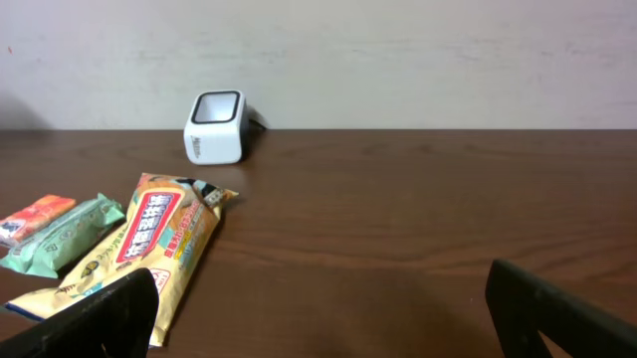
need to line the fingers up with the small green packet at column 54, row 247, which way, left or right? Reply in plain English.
To grasp the small green packet at column 54, row 247, the jaws have to slide left.

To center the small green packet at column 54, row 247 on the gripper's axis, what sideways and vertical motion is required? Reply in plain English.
Aligning the claw with the small green packet at column 54, row 247 in the gripper frame takes 26.2cm to the left and 12.5cm down.

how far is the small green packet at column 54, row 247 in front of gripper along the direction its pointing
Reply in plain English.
Moving straight along its axis, the tool tip reaches the level of the small green packet at column 54, row 247 after 18.8cm.

